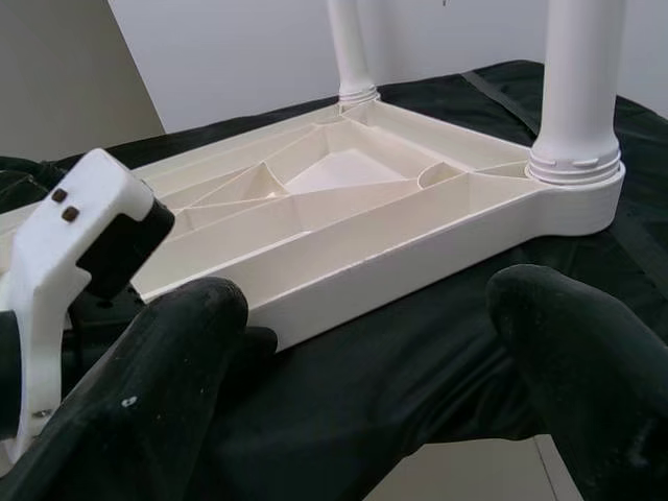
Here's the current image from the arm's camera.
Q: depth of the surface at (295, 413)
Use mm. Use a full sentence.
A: From the lens, the surface at (295, 413) is about 187 mm away.
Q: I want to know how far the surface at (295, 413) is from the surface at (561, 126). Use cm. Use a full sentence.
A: The distance separating the surface at (295, 413) and the surface at (561, 126) is roughly 20.5 cm.
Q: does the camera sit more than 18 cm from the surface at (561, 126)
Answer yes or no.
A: yes
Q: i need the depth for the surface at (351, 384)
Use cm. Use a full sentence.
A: From the viewpoint of this photo, the surface at (351, 384) is 19.4 cm away.
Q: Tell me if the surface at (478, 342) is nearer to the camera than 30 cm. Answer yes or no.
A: yes
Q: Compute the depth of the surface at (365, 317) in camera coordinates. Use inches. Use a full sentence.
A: Relative to the camera, the surface at (365, 317) sits at a depth of 8.9 in.
